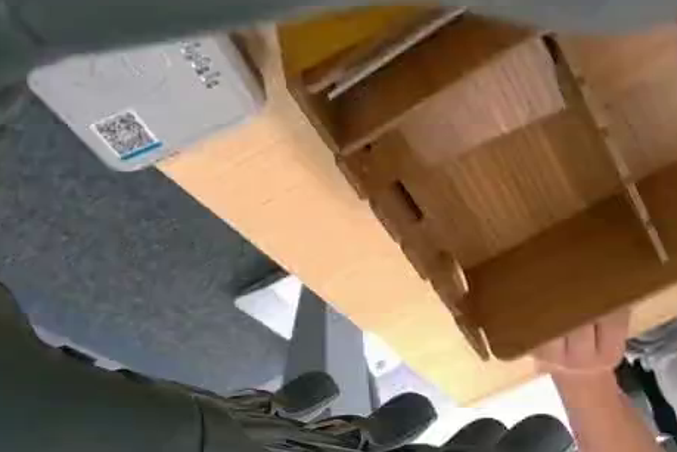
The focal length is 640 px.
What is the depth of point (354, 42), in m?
0.25
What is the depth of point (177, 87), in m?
0.28
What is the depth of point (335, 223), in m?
0.42
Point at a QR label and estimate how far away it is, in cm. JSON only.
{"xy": [120, 129], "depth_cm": 29.2}
